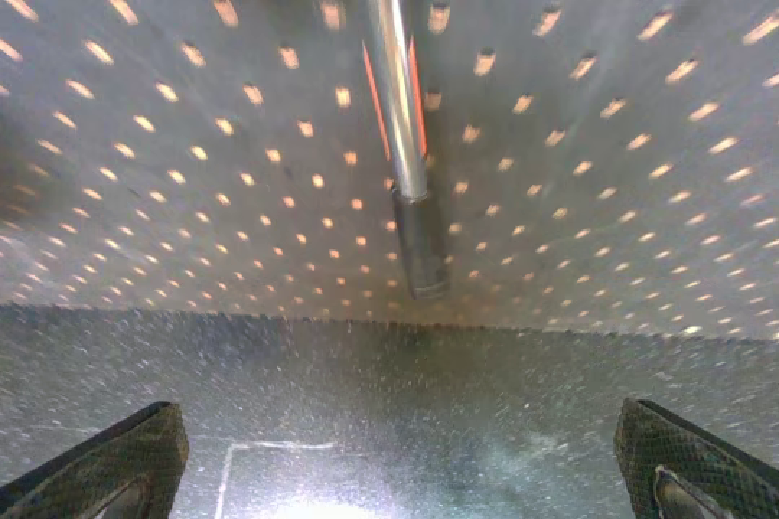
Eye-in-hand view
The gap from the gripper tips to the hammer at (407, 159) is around 3 in.
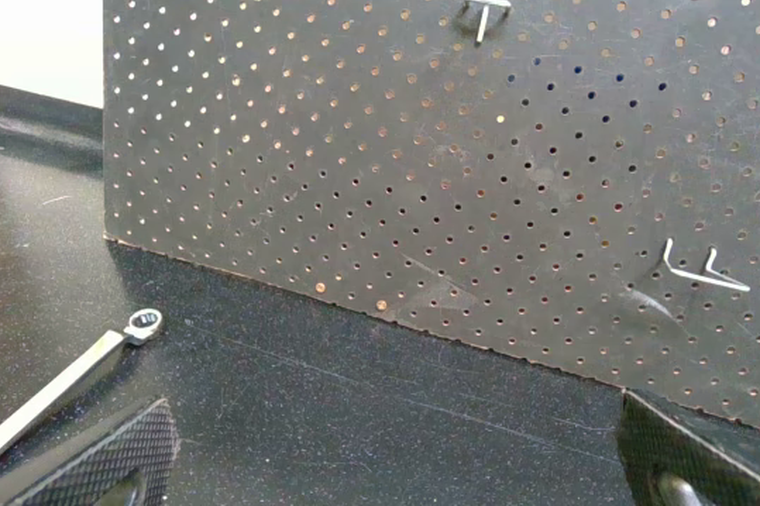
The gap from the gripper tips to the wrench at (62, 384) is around 10 in.
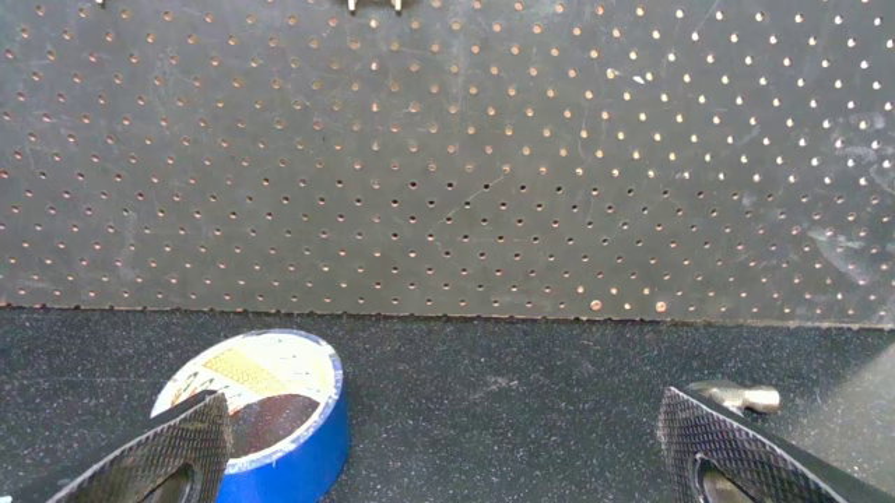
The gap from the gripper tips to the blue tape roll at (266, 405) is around 9 in.
